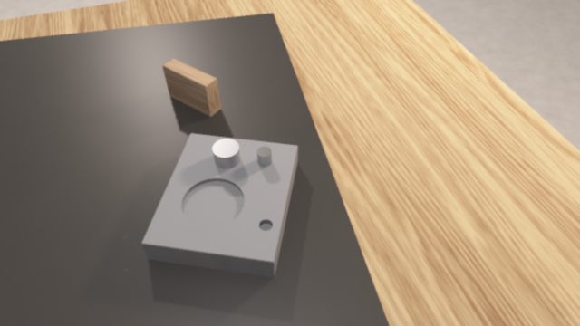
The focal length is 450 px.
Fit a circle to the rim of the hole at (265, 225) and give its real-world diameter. 0.010m
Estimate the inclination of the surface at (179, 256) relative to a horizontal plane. 90°
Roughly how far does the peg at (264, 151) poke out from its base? 0.012m
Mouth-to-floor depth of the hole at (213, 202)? 0.003m
